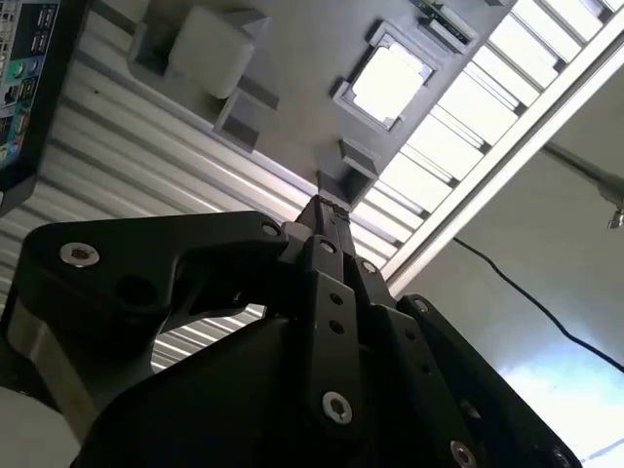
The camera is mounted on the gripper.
How wide is the cpu from the gripper's point of view?
a: 73mm b: 43mm c: 25mm d: 15mm
Answer: b
